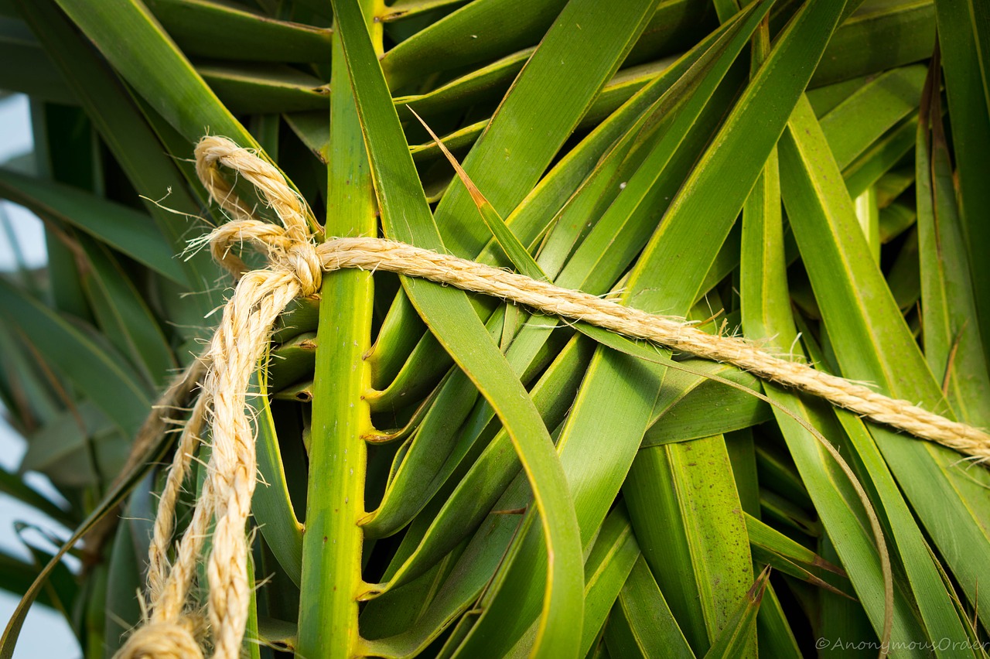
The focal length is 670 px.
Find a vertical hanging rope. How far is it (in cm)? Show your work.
Position in the image: (226, 414)
Opposite edges: (186, 652), (269, 165)
Apparent span = √((269 - 186)² + (652 - 165)²) = 494 px
Physical span ≈ 17.0 cm
Depth = focal length × physical span / apparent span = 670 × 17.0 / 494 = 23.1 cm
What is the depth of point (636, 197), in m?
0.276
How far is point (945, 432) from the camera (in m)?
0.286
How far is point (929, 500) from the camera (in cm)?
28.3
